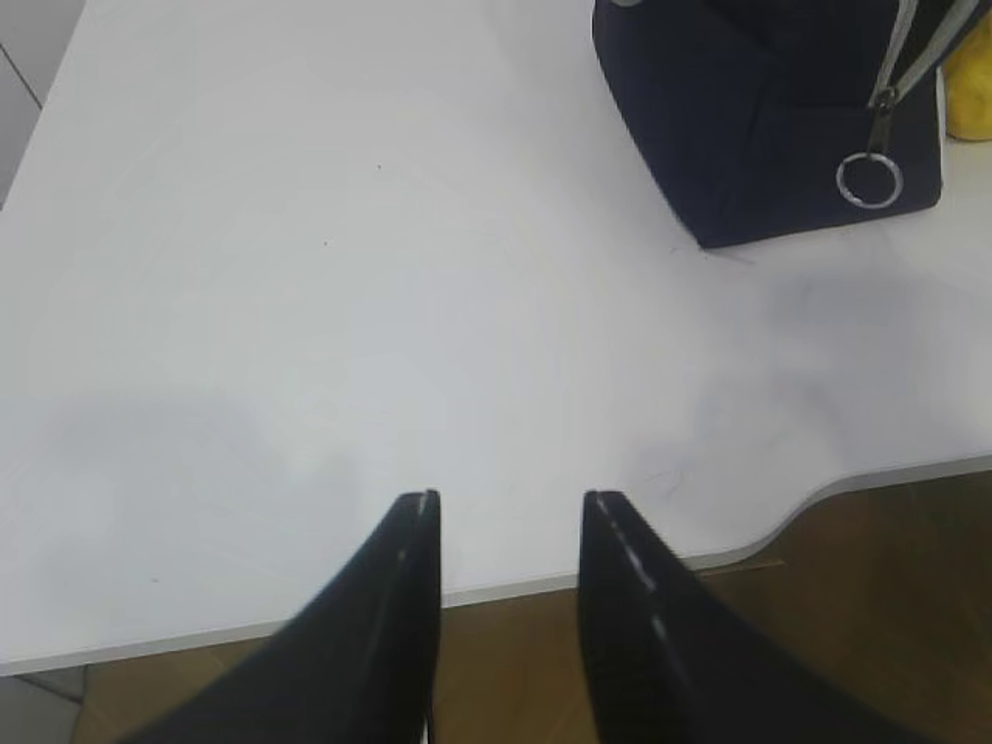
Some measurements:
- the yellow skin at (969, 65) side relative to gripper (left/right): Right
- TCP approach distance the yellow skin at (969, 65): 328 mm
